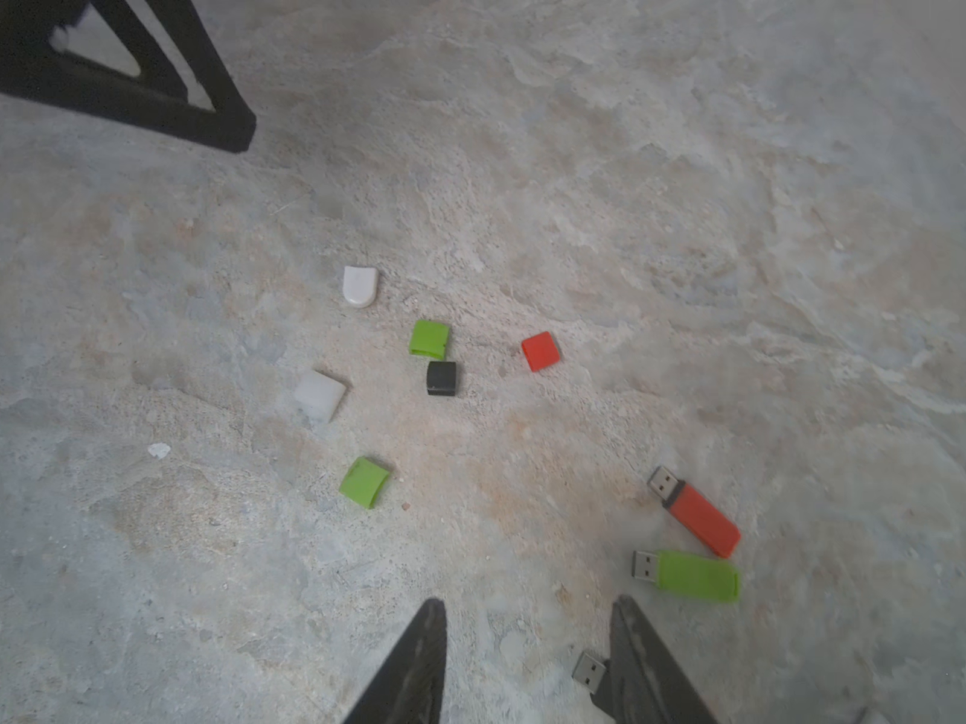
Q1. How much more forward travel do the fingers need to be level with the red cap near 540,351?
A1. The red cap near 540,351 is 0.148 m ahead.

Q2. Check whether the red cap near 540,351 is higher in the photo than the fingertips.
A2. Yes.

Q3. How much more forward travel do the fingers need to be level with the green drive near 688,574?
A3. The green drive near 688,574 is 0.082 m ahead.

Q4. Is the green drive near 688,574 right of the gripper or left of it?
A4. Right.

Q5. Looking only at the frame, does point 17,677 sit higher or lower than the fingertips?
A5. In the frame, point 17,677 appears lower than the fingertips.

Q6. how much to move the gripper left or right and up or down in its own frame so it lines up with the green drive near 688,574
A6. The gripper should go 0.080 m to the right and 0.085 m down.

